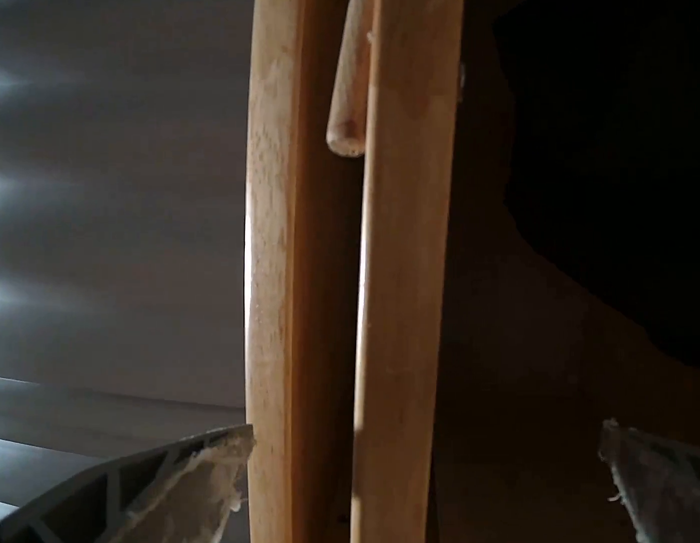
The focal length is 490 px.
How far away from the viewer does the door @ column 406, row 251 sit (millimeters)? 100 mm
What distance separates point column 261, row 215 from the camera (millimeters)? 134 mm
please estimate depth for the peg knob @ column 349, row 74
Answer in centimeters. 10.4 cm
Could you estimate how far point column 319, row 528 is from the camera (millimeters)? 184 mm
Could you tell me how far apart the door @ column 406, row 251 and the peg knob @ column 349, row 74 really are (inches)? 1.6 in
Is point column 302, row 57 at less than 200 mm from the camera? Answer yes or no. yes
